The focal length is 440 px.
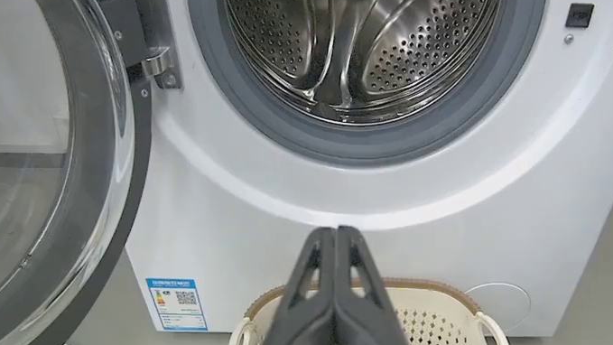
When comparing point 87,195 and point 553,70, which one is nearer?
point 87,195

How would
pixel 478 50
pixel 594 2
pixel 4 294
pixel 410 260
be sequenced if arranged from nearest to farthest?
pixel 4 294 < pixel 594 2 < pixel 478 50 < pixel 410 260

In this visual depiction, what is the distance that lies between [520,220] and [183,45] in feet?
1.387

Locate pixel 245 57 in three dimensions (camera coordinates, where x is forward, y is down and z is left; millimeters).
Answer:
(478, -118, 64)

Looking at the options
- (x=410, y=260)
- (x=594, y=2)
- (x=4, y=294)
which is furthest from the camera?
(x=410, y=260)

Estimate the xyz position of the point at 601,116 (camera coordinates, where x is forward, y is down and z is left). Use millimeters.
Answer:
(432, -59, -303)

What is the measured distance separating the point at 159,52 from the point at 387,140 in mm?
252

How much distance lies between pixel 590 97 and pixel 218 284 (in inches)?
19.76

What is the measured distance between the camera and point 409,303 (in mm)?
568

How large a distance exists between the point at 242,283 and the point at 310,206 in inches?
6.03

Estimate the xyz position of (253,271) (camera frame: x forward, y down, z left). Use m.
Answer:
(0.586, 0.133, 0.072)

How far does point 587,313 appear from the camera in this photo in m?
0.681

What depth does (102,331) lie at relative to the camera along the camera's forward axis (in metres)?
0.719

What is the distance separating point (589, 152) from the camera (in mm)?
453

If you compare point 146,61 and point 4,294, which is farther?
point 146,61

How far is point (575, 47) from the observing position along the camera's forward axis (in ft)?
1.385

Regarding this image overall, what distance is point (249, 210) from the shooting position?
53.7 cm

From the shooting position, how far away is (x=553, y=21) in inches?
16.32

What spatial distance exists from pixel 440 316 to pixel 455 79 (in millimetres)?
303

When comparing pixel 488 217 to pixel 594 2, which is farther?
pixel 488 217

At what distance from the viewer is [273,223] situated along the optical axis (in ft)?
1.782

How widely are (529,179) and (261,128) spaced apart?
0.307 meters

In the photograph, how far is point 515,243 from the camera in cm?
52.4
